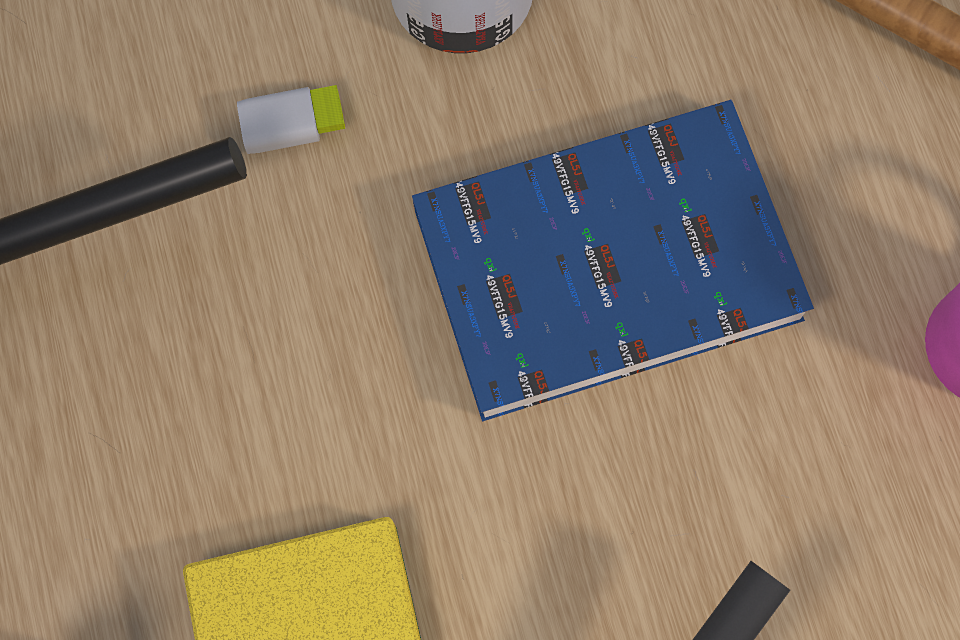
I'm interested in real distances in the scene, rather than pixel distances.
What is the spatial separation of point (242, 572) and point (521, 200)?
0.775ft

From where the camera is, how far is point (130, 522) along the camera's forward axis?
72.2 centimetres

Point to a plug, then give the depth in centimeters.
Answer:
(289, 118), 76.2 centimeters

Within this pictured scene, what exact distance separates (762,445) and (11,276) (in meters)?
0.408

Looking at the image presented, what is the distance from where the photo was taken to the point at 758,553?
0.712 meters

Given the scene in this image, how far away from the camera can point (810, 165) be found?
0.767m

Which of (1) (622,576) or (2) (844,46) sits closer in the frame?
(1) (622,576)

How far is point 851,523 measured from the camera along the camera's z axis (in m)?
0.715

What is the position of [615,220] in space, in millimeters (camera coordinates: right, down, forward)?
(71, -52, 735)

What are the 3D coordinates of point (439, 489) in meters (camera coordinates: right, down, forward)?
(-0.021, 0.087, 0.723)

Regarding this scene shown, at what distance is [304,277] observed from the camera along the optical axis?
29.73 inches

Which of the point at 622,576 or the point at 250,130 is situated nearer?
the point at 622,576

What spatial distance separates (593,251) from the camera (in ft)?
2.397

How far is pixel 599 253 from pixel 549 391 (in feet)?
0.250

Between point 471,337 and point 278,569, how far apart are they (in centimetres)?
15.0

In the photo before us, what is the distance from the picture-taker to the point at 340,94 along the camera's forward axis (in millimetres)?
783

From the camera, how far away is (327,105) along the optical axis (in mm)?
766
